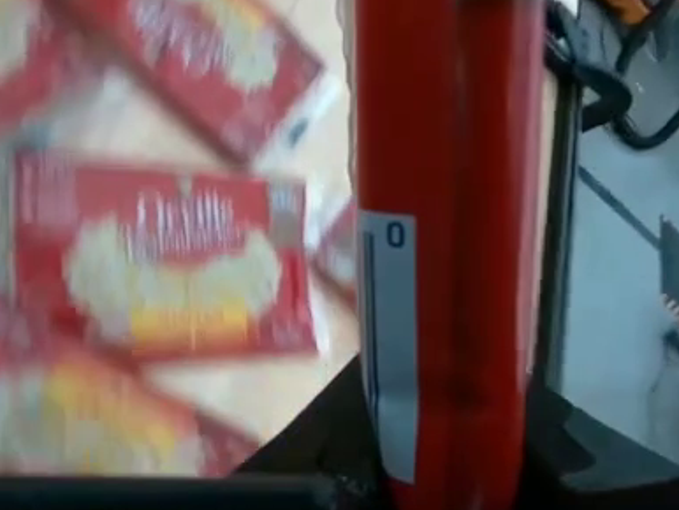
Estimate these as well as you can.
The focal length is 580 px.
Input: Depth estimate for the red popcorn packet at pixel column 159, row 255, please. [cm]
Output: ~28.8 cm
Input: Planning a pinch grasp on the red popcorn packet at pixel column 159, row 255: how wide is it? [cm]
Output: ~9.7 cm
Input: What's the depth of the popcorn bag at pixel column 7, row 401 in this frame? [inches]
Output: ~9.1 in
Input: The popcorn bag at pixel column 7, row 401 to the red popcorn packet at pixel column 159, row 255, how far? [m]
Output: ~0.093 m
